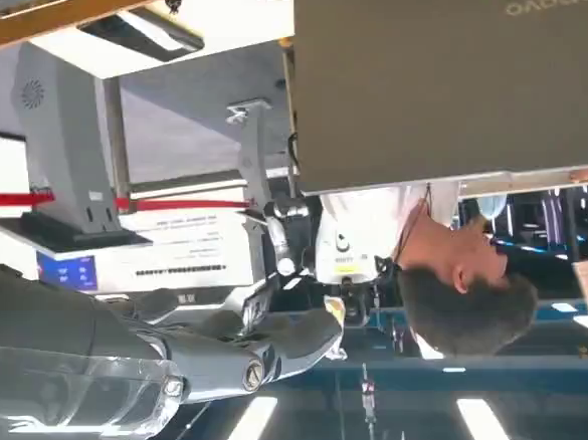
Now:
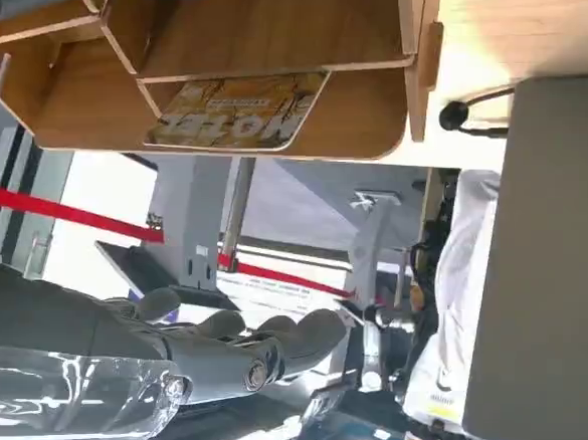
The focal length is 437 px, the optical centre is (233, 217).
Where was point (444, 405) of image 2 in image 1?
[347, 263]
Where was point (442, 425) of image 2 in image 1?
[350, 280]
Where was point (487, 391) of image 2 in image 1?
[311, 161]
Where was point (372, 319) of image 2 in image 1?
[272, 214]
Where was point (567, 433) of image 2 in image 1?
[359, 165]
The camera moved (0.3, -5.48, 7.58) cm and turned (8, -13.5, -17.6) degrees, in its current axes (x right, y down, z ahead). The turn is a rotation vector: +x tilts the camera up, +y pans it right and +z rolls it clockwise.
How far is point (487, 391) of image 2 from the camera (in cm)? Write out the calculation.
Match in image 1: (311, 161)
Lens distortion: small
Corrected for the turn = (311, 161) rotated by (-8, 13.5, 17.6) degrees = (427, 264)
Shift in y = 264 − 391 = -127 px
Pixels from centre = 264 − 217 = 47 px
Depth = (focal length × move down − pixels from centre × move ahead) / shift = (437 × (-5.48) − 47 × 7.58) / (-127) = (-2394.76 − 356.26) / (-127) = -2751.02 / (-127) = 21.7 cm
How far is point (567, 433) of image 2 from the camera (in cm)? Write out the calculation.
Match in image 1: (359, 165)
Lens distortion: small
Corrected for the turn = (359, 165) rotated by (-8, 13.5, 17.6) degrees = (481, 285)
Shift in y = 285 − 433 = -148 px
Pixels from centre = 285 − 217 = 68 px
Depth = (focal length × move down − pixels from centre × move ahead) / shift = (437 × (-5.48) − 68 × 7.58) / (-148) = (-2394.76 − 515.44) / (-148) = -2910.2 / (-148) = 19.7 cm
